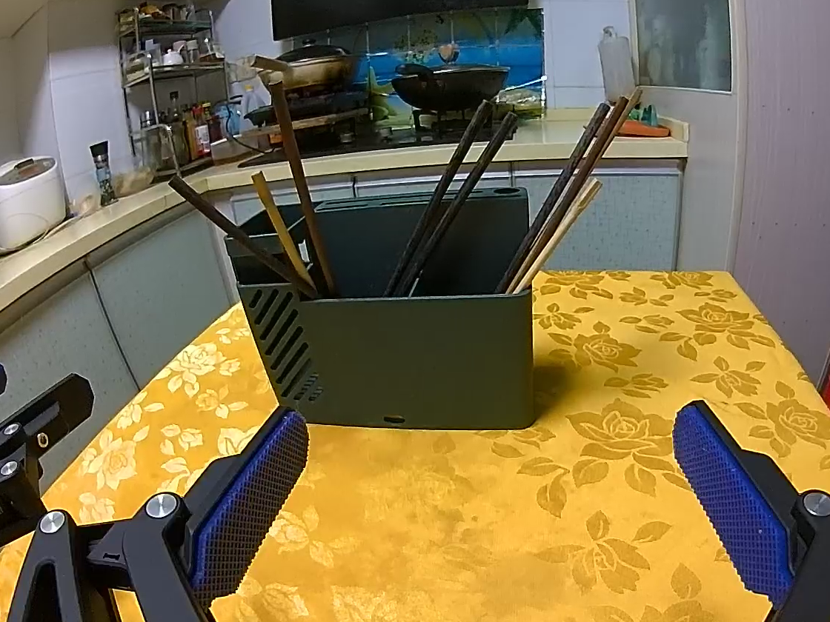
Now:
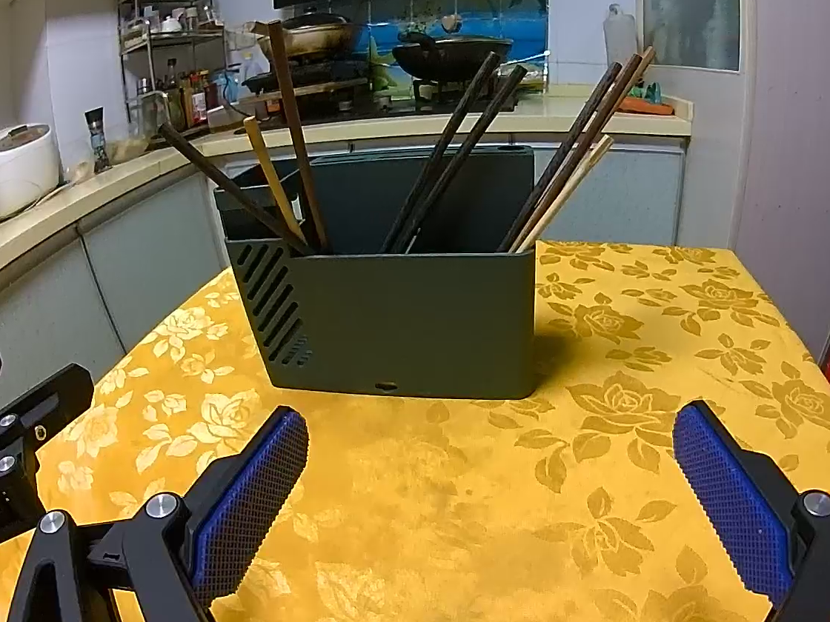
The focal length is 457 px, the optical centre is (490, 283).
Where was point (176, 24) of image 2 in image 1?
[178, 57]
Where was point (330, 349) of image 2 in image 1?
[340, 386]
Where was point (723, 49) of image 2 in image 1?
[716, 69]
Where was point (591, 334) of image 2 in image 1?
[590, 363]
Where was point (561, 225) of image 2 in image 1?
[562, 252]
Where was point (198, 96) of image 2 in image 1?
[202, 129]
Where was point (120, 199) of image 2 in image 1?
[128, 233]
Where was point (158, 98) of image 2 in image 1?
[161, 131]
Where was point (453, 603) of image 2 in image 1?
[461, 621]
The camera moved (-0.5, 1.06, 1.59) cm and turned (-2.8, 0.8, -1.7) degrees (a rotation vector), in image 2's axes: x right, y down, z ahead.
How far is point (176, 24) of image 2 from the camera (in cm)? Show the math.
Same point in image 1: (178, 57)
Lens distortion: too large to triangulate
Depth by eye ≈ 101.4 cm
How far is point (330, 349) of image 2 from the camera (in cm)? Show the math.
Same point in image 1: (340, 386)
Lens distortion: too large to triangulate
Depth by eye ≈ 30.4 cm
